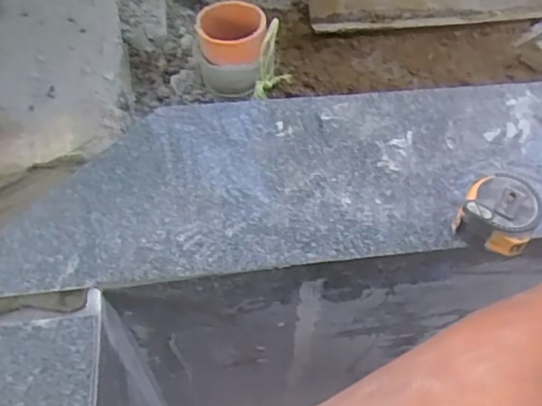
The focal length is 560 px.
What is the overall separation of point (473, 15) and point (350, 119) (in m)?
0.406

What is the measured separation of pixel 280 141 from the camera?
59.9 centimetres

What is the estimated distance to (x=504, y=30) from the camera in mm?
865

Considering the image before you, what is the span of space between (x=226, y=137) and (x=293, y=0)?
418 mm

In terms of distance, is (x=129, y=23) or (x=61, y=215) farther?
(x=129, y=23)

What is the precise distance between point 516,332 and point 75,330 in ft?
1.133

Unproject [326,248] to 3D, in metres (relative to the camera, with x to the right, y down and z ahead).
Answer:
(0.052, 0.043, 0.525)

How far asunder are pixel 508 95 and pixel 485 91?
27 mm

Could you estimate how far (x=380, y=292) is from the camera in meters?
0.592

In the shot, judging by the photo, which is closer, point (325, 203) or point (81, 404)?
point (81, 404)

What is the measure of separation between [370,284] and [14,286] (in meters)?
0.330

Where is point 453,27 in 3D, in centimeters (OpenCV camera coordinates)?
(28.8, -27.7, 86.8)

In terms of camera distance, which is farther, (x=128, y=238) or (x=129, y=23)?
(x=129, y=23)

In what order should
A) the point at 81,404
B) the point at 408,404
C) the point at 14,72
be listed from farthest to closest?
the point at 14,72 → the point at 81,404 → the point at 408,404

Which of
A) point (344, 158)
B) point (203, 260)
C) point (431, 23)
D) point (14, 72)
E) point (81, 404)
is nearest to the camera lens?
point (81, 404)

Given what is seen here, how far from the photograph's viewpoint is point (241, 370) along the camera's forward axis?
71.9 cm

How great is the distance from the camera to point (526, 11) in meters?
0.878

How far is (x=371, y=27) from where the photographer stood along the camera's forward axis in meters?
0.852

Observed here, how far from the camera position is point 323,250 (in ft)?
1.719

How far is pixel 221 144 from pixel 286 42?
326mm

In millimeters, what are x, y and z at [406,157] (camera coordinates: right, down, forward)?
(145, -49, 592)

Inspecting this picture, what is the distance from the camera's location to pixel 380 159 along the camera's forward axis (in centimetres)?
58.9

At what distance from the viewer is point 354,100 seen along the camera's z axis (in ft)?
2.087
